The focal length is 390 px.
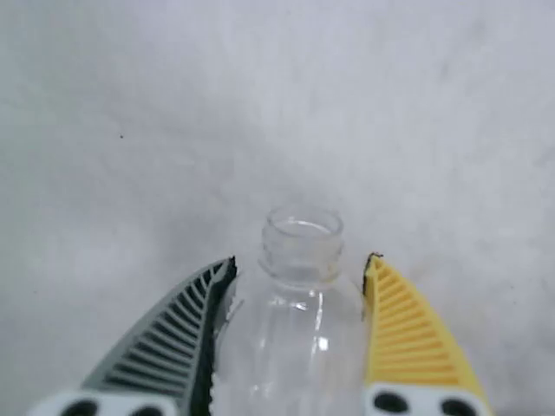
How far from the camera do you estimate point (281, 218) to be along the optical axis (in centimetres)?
14.1

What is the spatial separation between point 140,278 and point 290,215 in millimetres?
61

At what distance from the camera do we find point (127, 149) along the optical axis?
14.2 cm

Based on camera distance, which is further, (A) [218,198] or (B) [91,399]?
(A) [218,198]

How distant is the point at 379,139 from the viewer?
0.14m

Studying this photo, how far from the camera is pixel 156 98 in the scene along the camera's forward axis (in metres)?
0.14

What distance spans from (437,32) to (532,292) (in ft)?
0.33

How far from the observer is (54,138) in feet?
0.47

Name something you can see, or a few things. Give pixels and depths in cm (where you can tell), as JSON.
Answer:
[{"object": "bare table", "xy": [131, 104], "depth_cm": 14.0}, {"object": "bottle", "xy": [299, 334]}]

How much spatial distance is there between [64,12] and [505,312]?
19.4 centimetres

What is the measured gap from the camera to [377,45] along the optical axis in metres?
0.14

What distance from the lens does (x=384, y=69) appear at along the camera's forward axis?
0.14 meters

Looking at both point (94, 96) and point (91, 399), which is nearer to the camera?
point (91, 399)

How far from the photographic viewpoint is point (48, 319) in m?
0.15

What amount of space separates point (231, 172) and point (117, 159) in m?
0.04

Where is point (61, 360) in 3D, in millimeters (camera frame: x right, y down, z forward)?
(-83, 58, 150)

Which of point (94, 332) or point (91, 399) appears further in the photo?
point (94, 332)

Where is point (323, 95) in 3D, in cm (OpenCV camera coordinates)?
(1.6, -4.1, 14.0)
